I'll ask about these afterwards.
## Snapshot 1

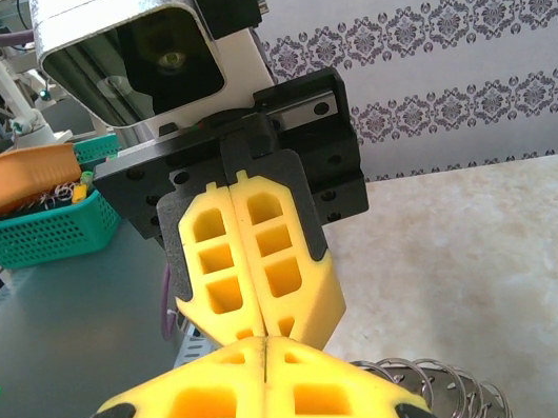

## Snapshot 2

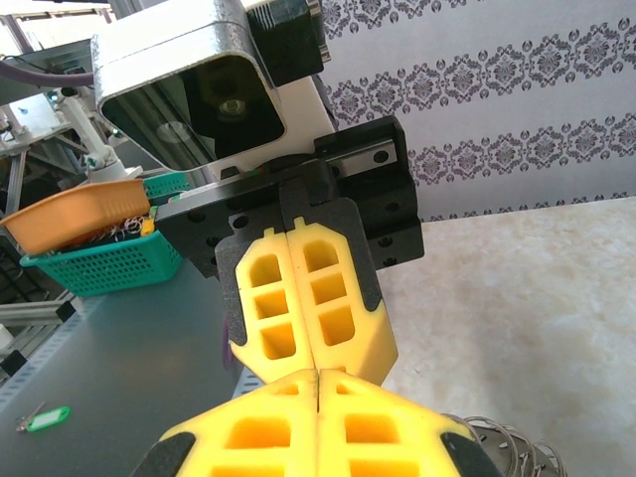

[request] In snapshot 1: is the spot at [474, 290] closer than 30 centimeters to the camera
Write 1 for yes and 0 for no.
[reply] 0
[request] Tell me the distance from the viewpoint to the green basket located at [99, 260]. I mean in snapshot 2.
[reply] Roughly 64.8 centimeters.
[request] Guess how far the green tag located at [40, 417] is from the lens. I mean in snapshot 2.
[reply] Depth: 48.3 centimeters.
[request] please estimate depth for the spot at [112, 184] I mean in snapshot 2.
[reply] 67.4 centimeters, roughly.
